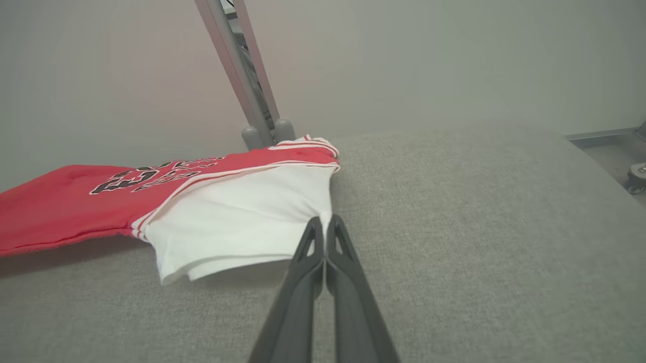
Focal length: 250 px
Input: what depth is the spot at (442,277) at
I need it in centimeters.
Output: 17.8
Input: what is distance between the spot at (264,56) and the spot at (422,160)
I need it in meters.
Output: 0.367
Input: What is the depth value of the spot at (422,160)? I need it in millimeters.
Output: 271
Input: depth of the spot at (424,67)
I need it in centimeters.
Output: 50.7
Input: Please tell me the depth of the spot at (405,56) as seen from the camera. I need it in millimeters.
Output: 489
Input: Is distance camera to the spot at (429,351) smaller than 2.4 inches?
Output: no
